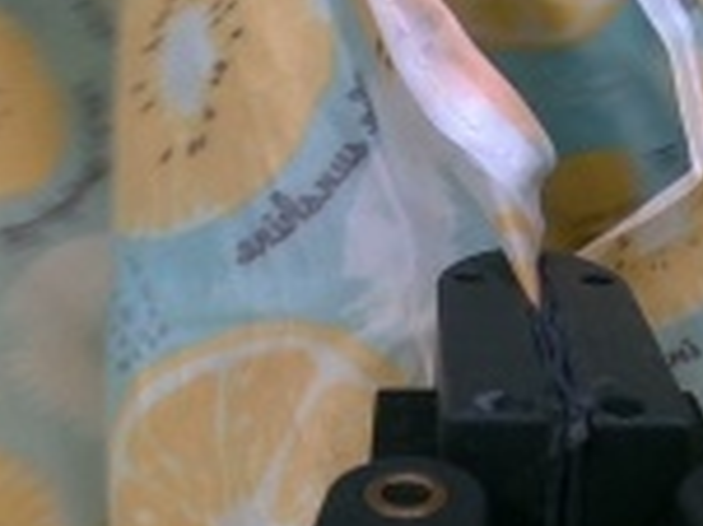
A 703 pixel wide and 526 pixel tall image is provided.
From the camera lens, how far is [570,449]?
0.252 feet

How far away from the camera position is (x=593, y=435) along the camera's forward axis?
7.5cm

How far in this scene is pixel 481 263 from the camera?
0.108m

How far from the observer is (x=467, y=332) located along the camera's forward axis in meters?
0.089

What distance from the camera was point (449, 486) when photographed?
0.071 metres

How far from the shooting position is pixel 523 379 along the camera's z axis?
0.082 meters

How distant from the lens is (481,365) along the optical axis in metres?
0.084

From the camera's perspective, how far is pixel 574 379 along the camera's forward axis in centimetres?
8.2

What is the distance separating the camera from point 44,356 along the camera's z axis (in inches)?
7.98
